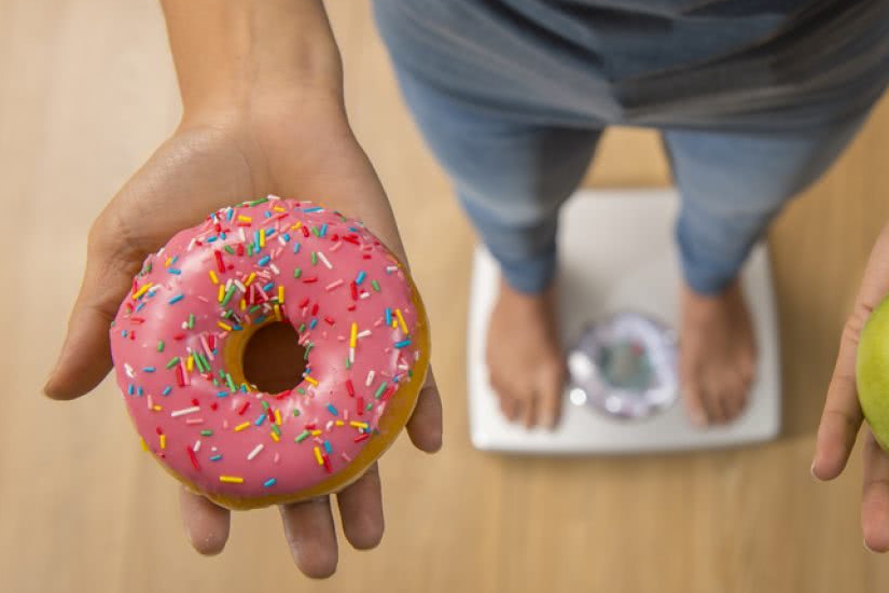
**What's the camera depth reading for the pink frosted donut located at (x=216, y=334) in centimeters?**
46.5 cm.

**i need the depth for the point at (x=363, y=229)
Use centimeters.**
47.4 cm.

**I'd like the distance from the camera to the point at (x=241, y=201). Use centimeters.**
47.8 cm.

